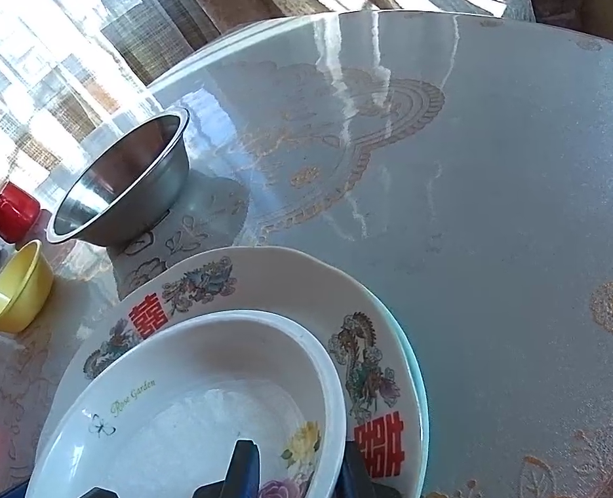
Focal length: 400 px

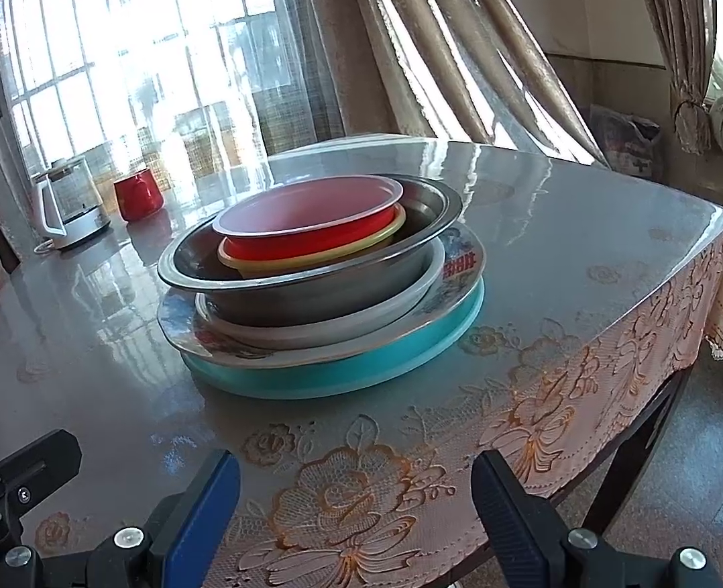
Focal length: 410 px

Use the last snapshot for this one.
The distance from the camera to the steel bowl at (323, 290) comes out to 0.184 m.
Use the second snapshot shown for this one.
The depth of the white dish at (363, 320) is 0.188 m.
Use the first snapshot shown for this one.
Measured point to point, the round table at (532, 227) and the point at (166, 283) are 0.195 m apart.
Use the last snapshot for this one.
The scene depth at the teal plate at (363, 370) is 0.184 m.
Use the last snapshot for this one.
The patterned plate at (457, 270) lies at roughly 0.224 m from the camera.
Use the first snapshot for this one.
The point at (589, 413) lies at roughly 0.118 m from the camera.
